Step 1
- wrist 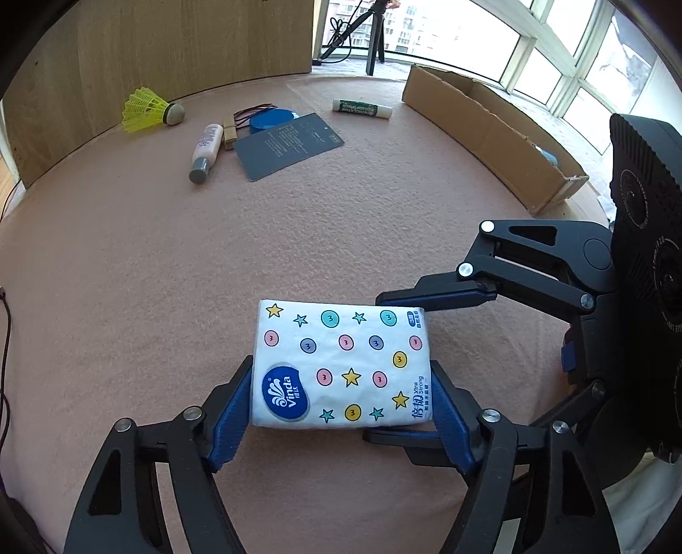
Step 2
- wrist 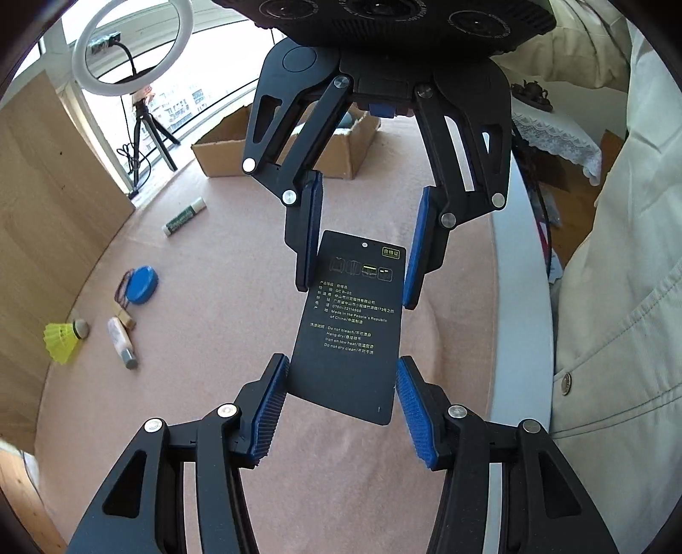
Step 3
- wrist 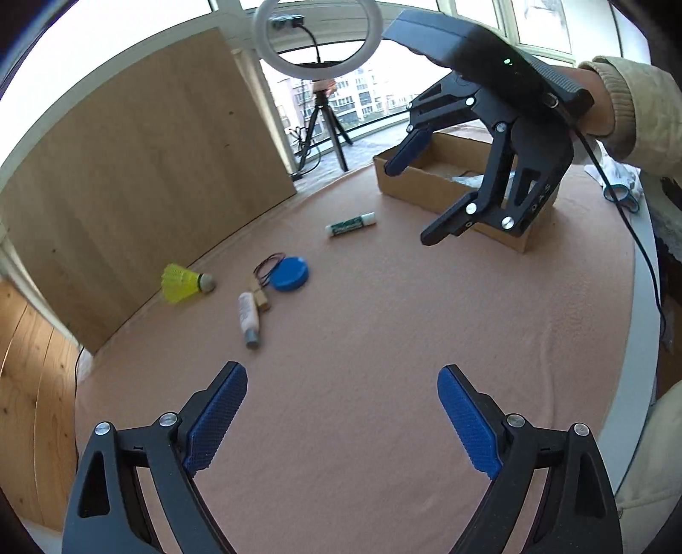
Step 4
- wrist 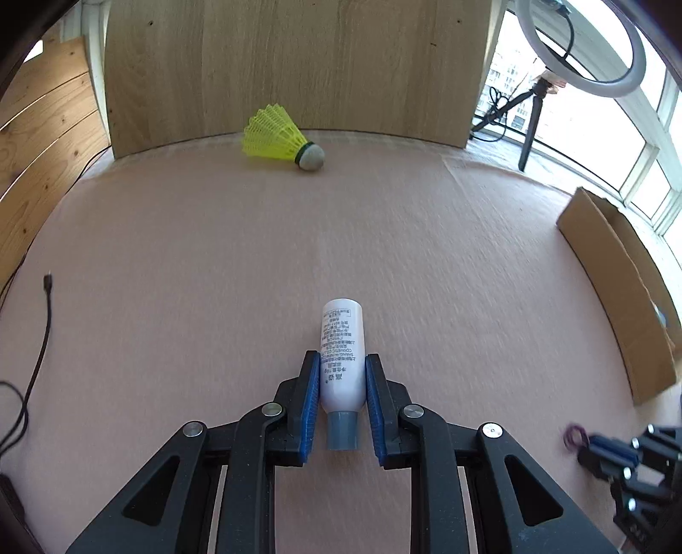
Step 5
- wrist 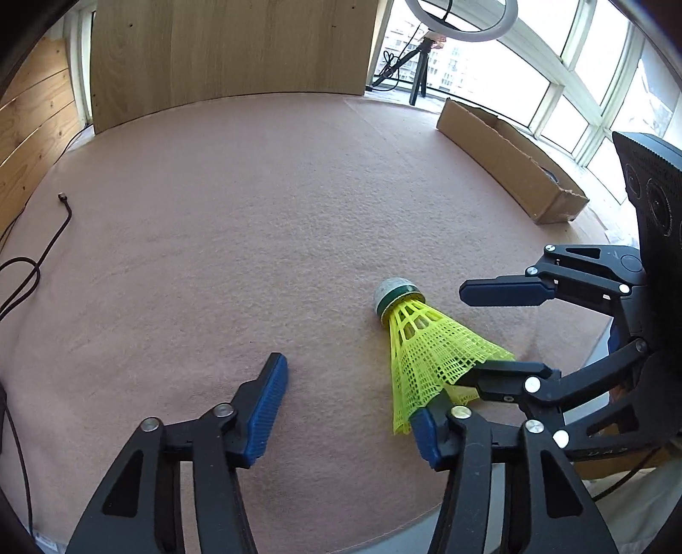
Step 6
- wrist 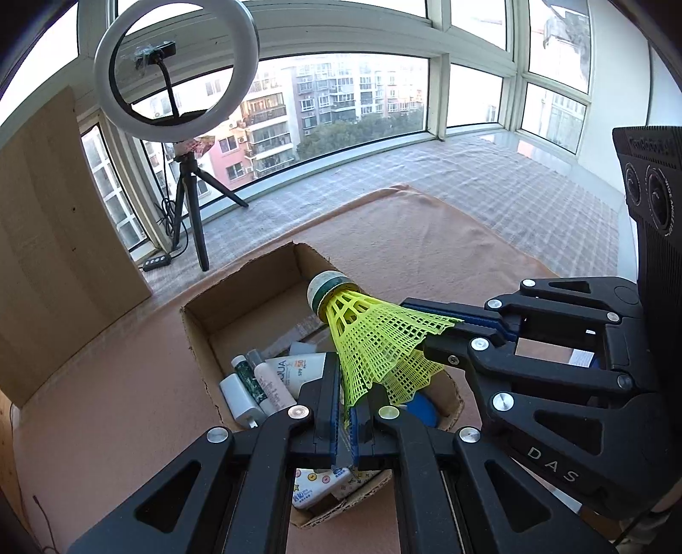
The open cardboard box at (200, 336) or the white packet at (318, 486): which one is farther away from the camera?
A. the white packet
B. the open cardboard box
B.

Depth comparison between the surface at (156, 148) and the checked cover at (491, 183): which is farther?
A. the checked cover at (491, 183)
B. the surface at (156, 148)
A.

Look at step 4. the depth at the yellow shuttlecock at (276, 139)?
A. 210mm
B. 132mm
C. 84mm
A.

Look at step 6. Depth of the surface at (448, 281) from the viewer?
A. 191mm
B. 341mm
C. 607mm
B.

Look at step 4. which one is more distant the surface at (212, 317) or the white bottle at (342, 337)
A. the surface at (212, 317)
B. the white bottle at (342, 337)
A.

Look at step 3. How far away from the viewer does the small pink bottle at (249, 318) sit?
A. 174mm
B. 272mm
B.

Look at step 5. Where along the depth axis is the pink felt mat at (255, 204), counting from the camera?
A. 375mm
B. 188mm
B.

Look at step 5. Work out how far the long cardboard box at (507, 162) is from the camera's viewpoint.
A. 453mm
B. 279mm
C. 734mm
B.

